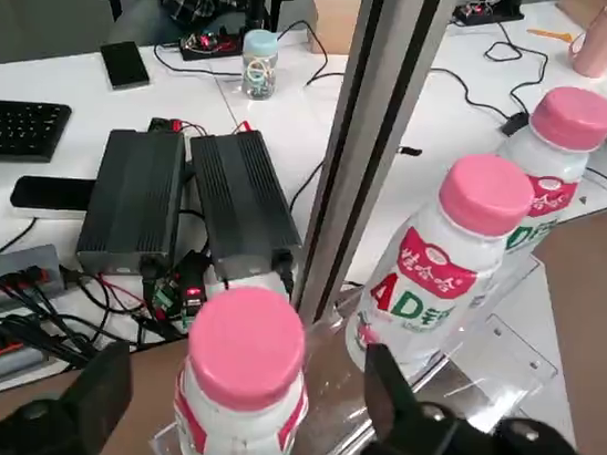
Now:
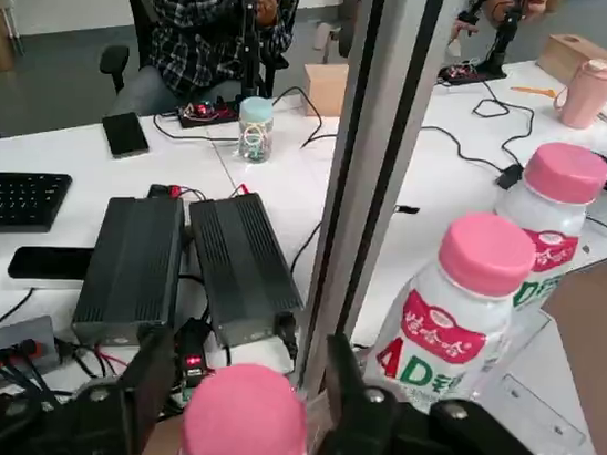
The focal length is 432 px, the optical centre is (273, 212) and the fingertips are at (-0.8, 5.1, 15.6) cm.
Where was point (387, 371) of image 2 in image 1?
[379, 304]
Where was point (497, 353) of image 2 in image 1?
[486, 291]
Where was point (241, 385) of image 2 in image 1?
[244, 308]
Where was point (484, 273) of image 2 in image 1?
[482, 214]
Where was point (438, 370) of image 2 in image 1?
[428, 304]
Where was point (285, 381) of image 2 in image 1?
[286, 305]
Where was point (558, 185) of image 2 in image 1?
[564, 130]
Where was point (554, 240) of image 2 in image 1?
[553, 186]
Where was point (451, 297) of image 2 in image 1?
[448, 235]
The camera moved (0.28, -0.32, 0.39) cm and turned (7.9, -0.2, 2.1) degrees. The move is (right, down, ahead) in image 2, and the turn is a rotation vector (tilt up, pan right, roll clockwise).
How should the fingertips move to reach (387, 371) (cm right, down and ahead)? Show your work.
In image 1: (379, 304)
Lens distortion: small
Corrected for the turn = (379, 304) rotated by (-7.9, 0.2, -2.1) degrees = (389, 364)
Parallax in y = 364 − 371 = -7 px, too small to triangulate
Depth by eye ≈ 25.5 cm
Right of the camera = (x − centre x) × depth / focal length = (387 − 273) × 25.5 / 432 = 6.7 cm
Down from the camera = (y − centre y) × depth / focal length = (371 − 212) × 25.5 / 432 = 9.4 cm
From the fingertips = (right, down, depth) − fingertips = (6.7, 9.4, 25.5) − (-0.8, 5.1, 15.6) = (7.5, 4.3, 9.9) cm
Between the fingers? no
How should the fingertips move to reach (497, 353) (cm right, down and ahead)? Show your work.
In image 1: (486, 291)
Lens distortion: small
Corrected for the turn = (486, 291) rotated by (-7.9, 0.2, -2.1) degrees = (499, 346)
Parallax in y = 346 − 353 = -7 px, too small to triangulate
Depth by eye ≈ 22.8 cm
Right of the camera ≈ 12.0 cm
Down from the camera ≈ 7.5 cm
From the fingertips = (right, down, depth) − fingertips = (12.0, 7.5, 22.8) − (-0.8, 5.1, 15.6) = (12.8, 2.4, 7.2) cm
Between the fingers? no
